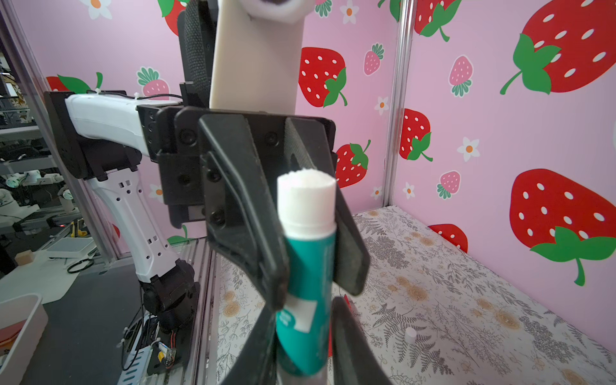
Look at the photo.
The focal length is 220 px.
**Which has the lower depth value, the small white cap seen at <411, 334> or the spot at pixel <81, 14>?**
small white cap seen at <411, 334>

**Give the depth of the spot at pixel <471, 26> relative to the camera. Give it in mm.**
559

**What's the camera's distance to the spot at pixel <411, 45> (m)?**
0.740

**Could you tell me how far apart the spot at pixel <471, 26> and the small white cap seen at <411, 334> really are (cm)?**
71.2

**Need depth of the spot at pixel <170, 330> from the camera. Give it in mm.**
469

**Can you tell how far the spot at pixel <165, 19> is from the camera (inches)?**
21.7

